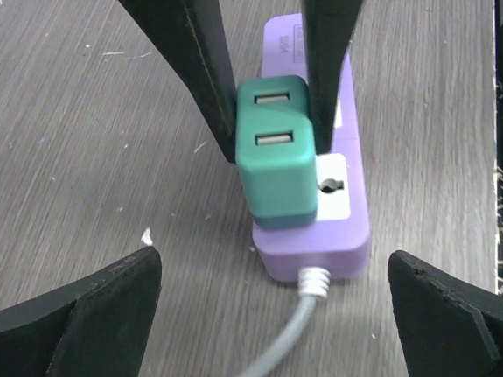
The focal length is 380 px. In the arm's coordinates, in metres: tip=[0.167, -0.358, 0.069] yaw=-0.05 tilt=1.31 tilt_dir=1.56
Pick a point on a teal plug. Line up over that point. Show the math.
Teal plug: pixel (276, 152)
Where the gripper would land: (278, 266)
Gap right in the picture ≈ 0.008 m
Gap up in the picture ≈ 0.020 m
Picture right, in the arm's axes = (cos(yaw), sin(yaw)) = (cos(-0.05), sin(-0.05)) = (0.999, -0.050)
Picture up, in the arm's axes = (-sin(yaw), cos(yaw)) = (0.050, 0.999)
Move = gap right * picture right + gap up * picture up = 0.008 * (0.999, -0.050) + 0.020 * (0.050, 0.999) = (0.009, 0.020) m
New position = tip + move = (0.167, -0.358) + (0.009, 0.020) = (0.176, -0.338) m
Length of the move = sqrt(0.009^2 + 0.020^2) = 0.022 m
Lined up already (within 0.02 m)? 0.022 >= 0.02, so no
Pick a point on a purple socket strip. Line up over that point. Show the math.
Purple socket strip: pixel (328, 245)
Where the gripper would land: (278, 266)
Gap right in the picture ≈ 0.022 m
Gap up in the picture ≈ 0.005 m
Picture right, in the arm's axes = (cos(yaw), sin(yaw)) = (cos(-0.05), sin(-0.05)) = (0.999, -0.050)
Picture up, in the arm's axes = (-sin(yaw), cos(yaw)) = (0.050, 0.999)
Move = gap right * picture right + gap up * picture up = 0.022 * (0.999, -0.050) + 0.005 * (0.050, 0.999) = (0.022, 0.004) m
New position = tip + move = (0.167, -0.358) + (0.022, 0.004) = (0.189, -0.354) m
Length of the move = sqrt(0.022^2 + 0.004^2) = 0.022 m
Lined up already (within 0.02 m)? 0.022 >= 0.02, so no
